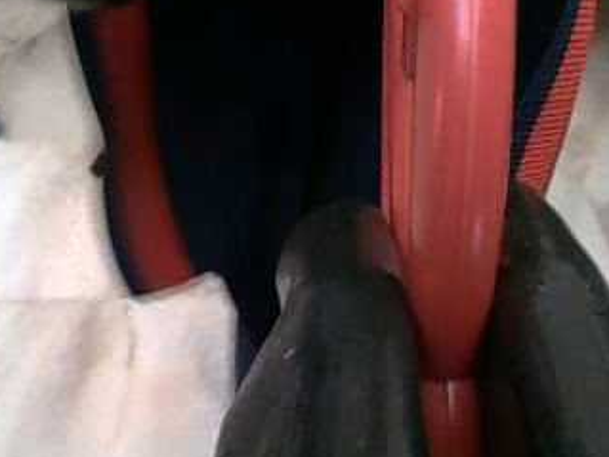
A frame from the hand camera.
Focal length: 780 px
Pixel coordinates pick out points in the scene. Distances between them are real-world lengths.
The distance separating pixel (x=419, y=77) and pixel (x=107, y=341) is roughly 94 cm.
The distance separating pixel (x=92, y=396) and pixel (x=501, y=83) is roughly 91 cm.
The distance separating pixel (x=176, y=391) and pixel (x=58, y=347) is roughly 15 cm.
